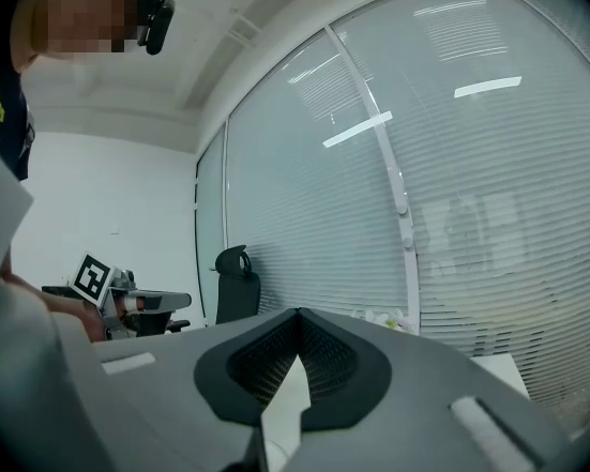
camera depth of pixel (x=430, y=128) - 33 cm
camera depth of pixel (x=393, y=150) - 41 cm
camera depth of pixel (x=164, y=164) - 163 cm
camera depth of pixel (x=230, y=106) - 122 cm
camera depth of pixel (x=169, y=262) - 160 cm
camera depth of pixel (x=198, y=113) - 208 cm
